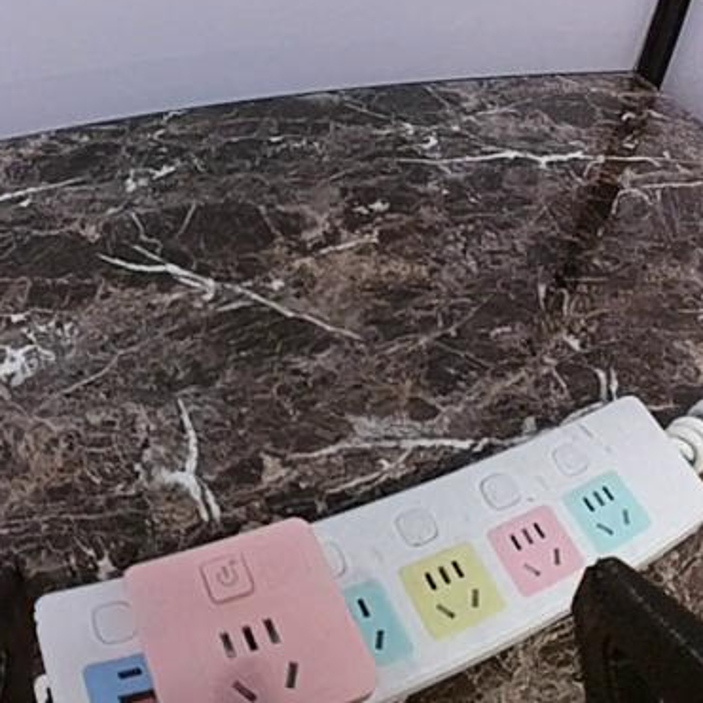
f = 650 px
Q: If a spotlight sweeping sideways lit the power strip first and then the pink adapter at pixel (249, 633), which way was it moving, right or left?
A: Left
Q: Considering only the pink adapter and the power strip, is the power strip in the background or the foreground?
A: The background
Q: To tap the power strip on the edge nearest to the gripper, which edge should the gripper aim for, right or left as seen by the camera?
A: Left
